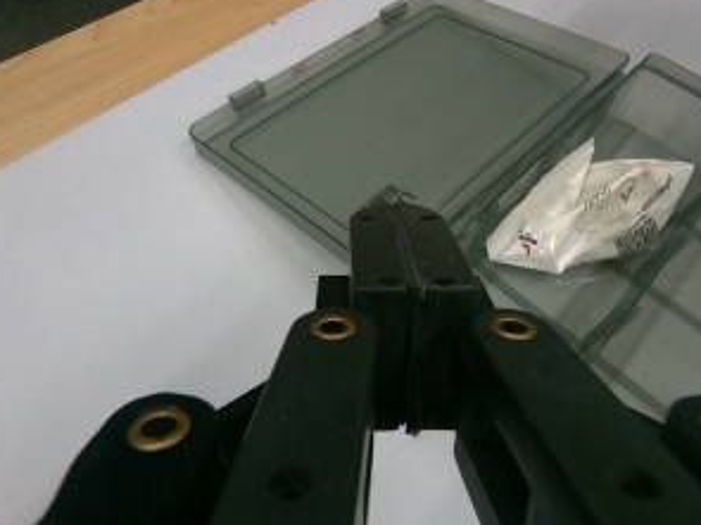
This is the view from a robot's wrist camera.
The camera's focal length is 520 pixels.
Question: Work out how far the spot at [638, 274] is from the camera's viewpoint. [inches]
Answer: Depth: 9.4 inches.

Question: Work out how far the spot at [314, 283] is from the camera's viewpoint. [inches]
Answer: Depth: 9.0 inches.

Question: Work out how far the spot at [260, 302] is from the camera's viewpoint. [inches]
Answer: Depth: 8.7 inches.

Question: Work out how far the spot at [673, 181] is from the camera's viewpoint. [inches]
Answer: Depth: 9.4 inches.

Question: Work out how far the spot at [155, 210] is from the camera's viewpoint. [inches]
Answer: Depth: 9.6 inches.

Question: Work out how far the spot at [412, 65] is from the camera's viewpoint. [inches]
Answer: Depth: 12.2 inches.

